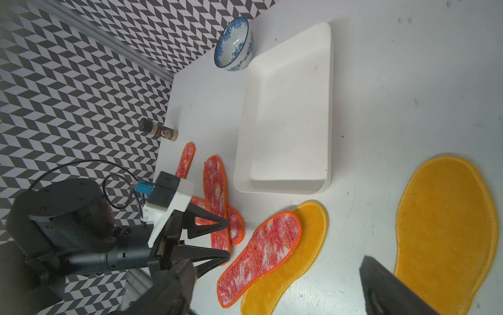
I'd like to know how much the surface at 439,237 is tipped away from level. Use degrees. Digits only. 1
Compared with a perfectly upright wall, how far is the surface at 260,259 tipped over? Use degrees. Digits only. 84
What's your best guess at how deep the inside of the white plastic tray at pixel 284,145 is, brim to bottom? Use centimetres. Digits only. 3
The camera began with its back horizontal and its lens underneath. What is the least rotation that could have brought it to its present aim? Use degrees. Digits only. 43
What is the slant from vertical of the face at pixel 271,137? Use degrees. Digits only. 89
